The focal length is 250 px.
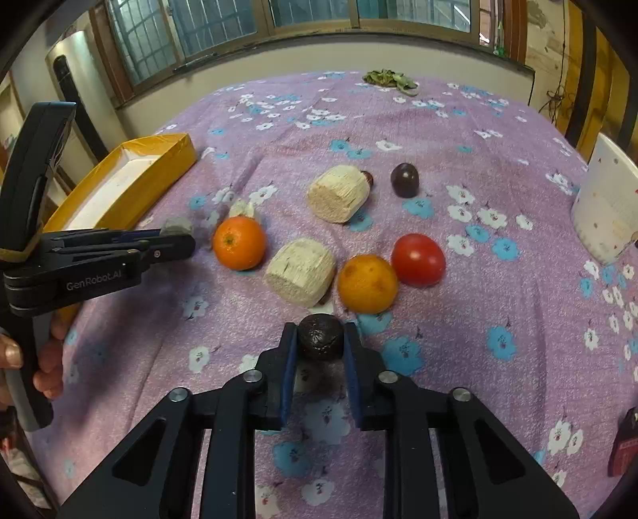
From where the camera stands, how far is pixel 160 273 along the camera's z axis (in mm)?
170

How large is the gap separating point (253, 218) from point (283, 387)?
120mm

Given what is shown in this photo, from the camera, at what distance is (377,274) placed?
0.117 metres

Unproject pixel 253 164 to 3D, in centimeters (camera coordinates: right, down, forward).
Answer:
(-6.5, -10.3, 22.8)

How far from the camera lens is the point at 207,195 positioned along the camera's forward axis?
21.7 centimetres

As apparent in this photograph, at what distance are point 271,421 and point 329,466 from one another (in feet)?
0.185

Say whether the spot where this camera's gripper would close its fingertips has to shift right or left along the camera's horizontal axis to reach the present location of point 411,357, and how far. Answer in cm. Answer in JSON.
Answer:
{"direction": "right", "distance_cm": 4.8}

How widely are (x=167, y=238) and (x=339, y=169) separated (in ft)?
0.430

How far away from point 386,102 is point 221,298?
362 mm

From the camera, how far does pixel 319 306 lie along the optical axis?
13.8 centimetres

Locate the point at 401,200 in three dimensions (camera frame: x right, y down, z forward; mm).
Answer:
(65, -51, 178)

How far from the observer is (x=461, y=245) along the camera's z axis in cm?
14.8

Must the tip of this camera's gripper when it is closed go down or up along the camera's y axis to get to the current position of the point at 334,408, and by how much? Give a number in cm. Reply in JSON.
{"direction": "down", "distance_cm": 3.3}

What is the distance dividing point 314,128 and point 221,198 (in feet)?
0.487

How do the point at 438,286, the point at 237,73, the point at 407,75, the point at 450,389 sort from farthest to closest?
the point at 237,73
the point at 407,75
the point at 438,286
the point at 450,389

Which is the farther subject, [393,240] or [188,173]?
[188,173]

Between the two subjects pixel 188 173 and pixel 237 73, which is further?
pixel 237 73

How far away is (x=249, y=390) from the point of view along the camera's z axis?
7.1cm

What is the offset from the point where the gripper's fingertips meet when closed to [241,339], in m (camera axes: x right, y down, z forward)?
(-0.045, 0.005, 0.003)

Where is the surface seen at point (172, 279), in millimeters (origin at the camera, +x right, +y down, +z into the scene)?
(-110, 10, 164)

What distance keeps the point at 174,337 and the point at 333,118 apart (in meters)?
0.307

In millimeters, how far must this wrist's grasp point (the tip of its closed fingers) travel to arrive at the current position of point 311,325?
16

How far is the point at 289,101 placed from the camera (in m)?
0.358

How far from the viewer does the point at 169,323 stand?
0.470ft

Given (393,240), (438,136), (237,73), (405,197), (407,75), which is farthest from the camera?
(237,73)

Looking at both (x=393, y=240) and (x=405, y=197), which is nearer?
(x=393, y=240)

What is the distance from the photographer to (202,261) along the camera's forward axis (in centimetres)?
16.9
